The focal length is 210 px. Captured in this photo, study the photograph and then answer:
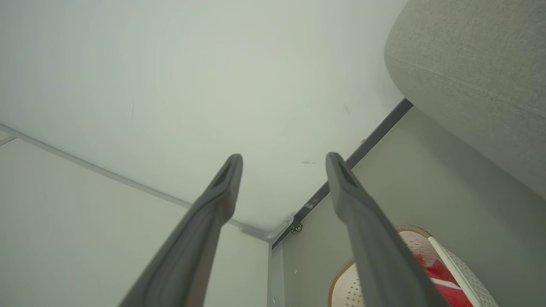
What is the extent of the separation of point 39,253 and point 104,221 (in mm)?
193

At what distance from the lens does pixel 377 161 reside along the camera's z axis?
75.8 centimetres

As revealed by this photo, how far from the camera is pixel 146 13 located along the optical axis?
579mm

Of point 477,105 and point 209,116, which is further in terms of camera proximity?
point 209,116

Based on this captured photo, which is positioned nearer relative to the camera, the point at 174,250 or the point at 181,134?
the point at 174,250

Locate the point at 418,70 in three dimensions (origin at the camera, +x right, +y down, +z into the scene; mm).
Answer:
(212, -120, 302)

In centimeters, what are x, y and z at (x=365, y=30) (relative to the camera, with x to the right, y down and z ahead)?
(26.9, -35.2, 59.9)

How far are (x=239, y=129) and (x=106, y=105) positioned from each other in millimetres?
477

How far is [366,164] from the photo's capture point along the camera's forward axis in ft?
2.642

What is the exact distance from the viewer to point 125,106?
745 mm

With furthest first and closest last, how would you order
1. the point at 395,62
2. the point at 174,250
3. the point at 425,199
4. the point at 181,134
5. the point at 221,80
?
1. the point at 181,134
2. the point at 221,80
3. the point at 425,199
4. the point at 395,62
5. the point at 174,250

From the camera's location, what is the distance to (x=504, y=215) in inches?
15.24

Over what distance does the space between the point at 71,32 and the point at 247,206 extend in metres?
0.883

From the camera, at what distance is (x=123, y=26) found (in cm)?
60.0

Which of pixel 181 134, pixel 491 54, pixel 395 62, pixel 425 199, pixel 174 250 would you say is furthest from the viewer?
pixel 181 134

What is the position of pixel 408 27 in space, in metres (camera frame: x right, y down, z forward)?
(0.218, -0.200, 0.330)

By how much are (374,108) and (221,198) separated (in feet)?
2.536

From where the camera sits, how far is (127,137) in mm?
816

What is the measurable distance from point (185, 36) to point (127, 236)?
2.371 ft

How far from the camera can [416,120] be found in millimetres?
680

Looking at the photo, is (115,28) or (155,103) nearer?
(115,28)

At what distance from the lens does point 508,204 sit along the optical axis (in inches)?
15.27

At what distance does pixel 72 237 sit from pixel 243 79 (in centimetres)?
77.3
